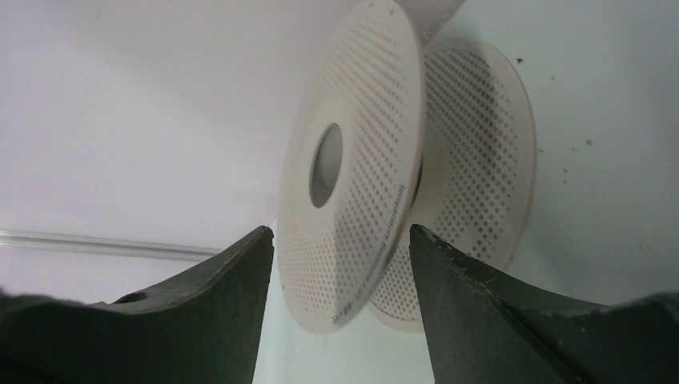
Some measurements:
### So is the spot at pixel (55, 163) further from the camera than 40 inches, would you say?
No.

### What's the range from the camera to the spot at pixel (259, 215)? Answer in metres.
Looks like 0.623 metres.

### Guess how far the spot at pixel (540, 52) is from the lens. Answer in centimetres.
Somewhere near 16.3 centimetres.

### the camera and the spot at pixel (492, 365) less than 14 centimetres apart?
Yes.

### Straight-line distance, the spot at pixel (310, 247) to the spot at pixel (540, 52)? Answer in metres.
0.158 metres

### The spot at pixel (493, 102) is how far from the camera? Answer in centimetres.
That's 18.4 centimetres.

